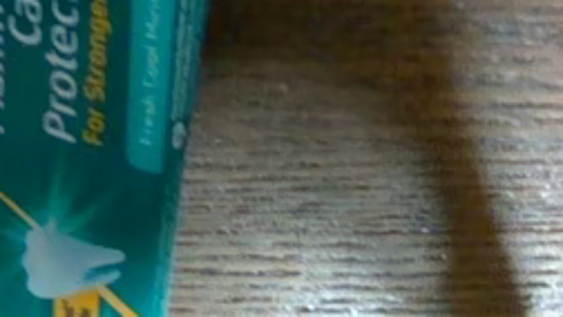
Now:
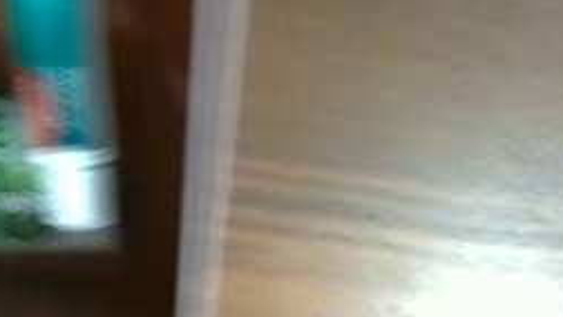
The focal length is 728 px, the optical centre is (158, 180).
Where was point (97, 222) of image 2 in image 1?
out of view
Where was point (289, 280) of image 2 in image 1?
out of view
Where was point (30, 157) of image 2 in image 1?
out of view
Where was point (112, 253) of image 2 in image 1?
out of view
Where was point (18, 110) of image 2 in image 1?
out of view
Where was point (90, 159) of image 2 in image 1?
out of view
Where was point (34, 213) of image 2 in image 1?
out of view
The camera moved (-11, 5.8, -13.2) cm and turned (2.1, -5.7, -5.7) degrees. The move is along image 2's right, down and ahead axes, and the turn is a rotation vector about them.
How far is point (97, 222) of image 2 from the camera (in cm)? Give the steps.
In image 1: out of view, so can't triangulate
Estimated depth ≈ 22.4 cm
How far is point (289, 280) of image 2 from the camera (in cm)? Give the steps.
In image 1: out of view, so can't triangulate
Estimated depth ≈ 26.9 cm
